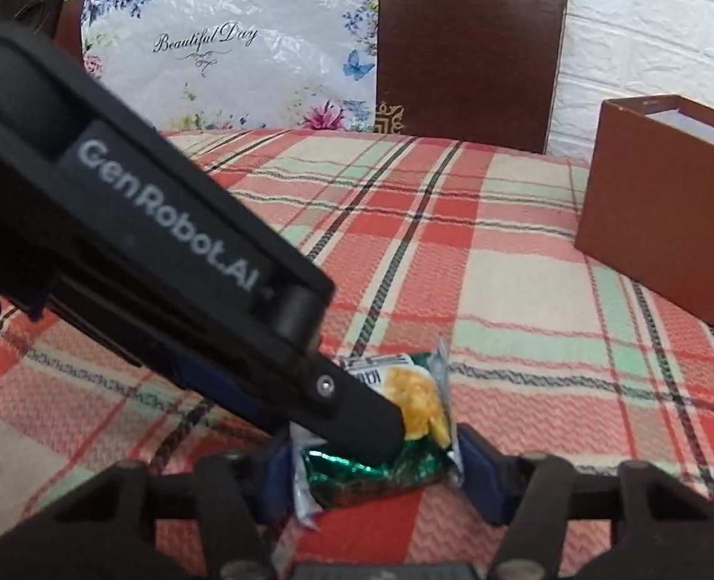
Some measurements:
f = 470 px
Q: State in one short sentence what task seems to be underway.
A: A gripper seems to be picking up or placing a small shiny wrapped packet on a table.
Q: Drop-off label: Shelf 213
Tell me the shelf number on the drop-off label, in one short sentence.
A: The drop-off label says shelf 213.
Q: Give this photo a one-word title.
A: Grasp
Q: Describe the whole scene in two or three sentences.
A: A black gripper is at a small shiny green and silver packet on a table covered with a red, cream and green plaid cloth. A reddish-brown box sits on the right side of the table. Behind the table are a dark brown panel, a floral plastic covering and a white brick-patterned wall.
Q: Let me know the depth of the floral plastic sheet @ (x=233, y=52).
A: 20.8 inches
